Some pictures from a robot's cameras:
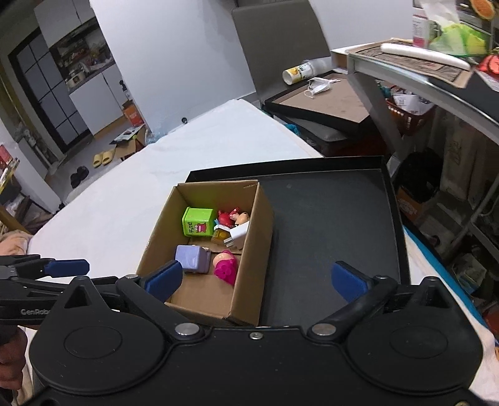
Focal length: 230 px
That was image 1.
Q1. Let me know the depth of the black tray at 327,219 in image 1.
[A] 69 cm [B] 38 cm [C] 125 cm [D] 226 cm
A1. [B] 38 cm

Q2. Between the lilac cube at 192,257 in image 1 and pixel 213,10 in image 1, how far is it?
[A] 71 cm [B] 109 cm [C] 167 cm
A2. [C] 167 cm

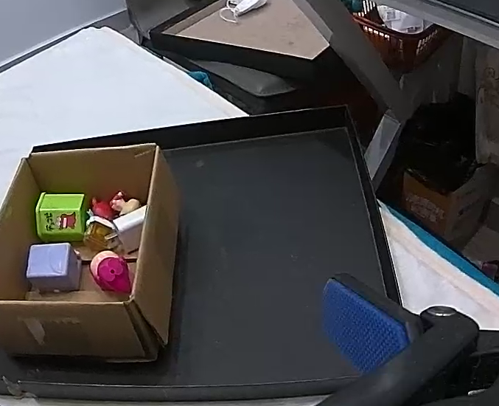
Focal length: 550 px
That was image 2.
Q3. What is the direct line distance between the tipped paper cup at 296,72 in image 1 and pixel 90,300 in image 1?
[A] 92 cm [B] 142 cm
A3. [A] 92 cm

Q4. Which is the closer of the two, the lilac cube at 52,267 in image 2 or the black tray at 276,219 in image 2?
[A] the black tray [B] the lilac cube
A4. [B] the lilac cube

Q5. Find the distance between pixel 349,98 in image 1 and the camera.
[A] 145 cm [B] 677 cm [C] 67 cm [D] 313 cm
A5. [C] 67 cm

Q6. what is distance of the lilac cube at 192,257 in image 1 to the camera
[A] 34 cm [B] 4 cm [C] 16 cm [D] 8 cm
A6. [A] 34 cm

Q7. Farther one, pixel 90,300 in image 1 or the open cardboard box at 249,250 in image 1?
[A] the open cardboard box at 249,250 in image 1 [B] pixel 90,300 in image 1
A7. [A] the open cardboard box at 249,250 in image 1

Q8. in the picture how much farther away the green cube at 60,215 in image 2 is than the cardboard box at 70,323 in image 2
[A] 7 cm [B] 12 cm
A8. [B] 12 cm

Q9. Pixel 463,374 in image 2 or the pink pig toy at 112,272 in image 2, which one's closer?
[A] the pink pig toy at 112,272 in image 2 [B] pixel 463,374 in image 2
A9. [B] pixel 463,374 in image 2

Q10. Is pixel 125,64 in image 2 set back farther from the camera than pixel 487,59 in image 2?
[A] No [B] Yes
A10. [B] Yes

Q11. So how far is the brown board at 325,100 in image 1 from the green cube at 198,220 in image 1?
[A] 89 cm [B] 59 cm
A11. [B] 59 cm

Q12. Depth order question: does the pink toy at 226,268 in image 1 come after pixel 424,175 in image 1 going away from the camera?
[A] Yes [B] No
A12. [B] No

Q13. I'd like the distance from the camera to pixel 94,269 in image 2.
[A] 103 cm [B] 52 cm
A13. [B] 52 cm

